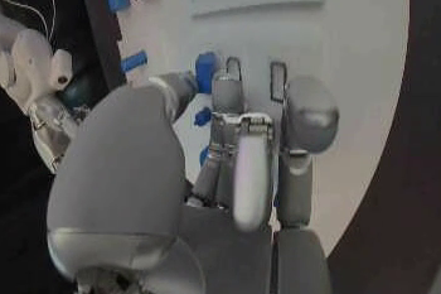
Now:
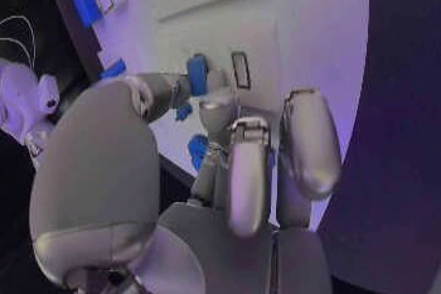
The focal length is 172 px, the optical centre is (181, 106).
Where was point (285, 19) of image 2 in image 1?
[330, 38]
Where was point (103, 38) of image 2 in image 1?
[127, 27]
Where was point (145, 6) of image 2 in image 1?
[181, 0]
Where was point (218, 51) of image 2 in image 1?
[255, 58]
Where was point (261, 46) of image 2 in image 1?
[303, 60]
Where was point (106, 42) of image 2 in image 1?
[129, 31]
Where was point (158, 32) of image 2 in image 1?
[191, 28]
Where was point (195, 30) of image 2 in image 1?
[235, 33]
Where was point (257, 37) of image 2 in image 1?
[301, 50]
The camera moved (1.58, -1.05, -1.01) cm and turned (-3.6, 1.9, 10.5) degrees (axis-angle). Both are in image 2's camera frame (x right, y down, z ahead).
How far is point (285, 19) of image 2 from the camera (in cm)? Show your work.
In image 1: (330, 38)
Lens distortion: too large to triangulate
Depth ~ 8.4 cm
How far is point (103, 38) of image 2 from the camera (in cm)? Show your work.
In image 1: (127, 27)
Lens distortion: too large to triangulate
Depth ~ 28.4 cm
